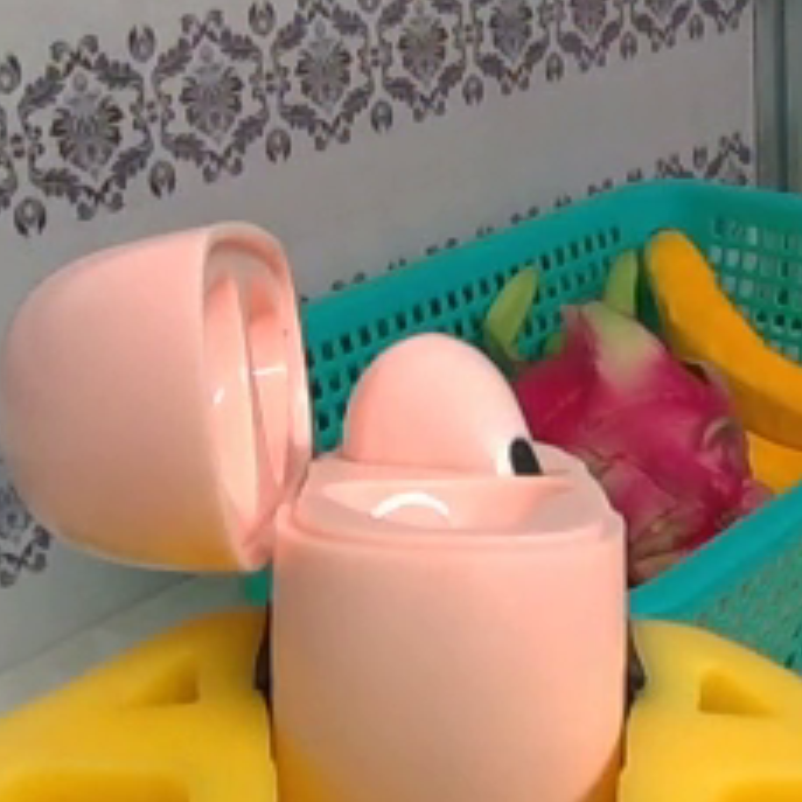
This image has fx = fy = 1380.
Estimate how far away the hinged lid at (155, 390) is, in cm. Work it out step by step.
Physical size ≈ 2.0 cm
Opposite edges: (155, 236), (155, 565)
Apparent size = 565 − 236 = 329 px
Distance = focal length × physical size ÷ apparent size = 1380 × 2.0 ÷ 329 = 8.4 cm
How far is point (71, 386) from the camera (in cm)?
8.3
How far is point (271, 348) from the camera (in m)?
0.099
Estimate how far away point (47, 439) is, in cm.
8.4
